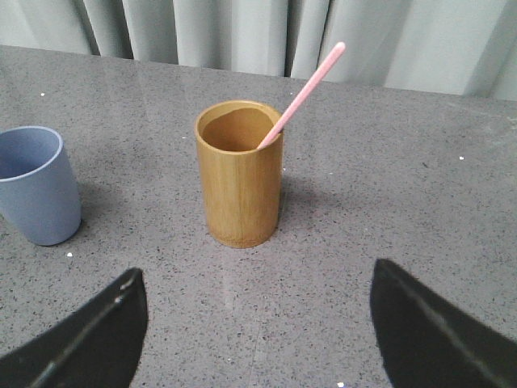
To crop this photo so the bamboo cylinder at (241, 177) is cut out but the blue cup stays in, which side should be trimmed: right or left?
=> Right
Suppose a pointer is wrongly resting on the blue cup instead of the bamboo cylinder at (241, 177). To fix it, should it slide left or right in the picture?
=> Right
